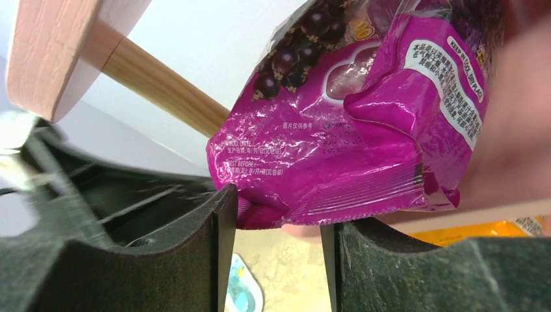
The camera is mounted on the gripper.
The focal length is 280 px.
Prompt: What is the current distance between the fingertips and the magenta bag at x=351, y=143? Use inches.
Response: 2.2

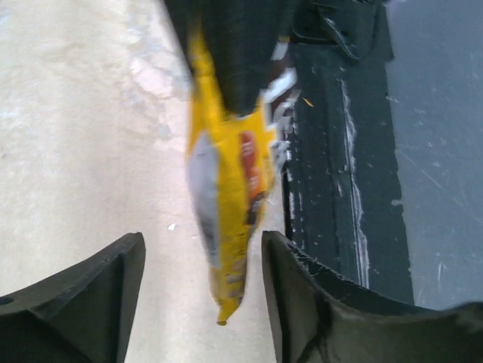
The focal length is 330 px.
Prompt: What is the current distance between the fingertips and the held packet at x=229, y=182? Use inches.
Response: 2.5

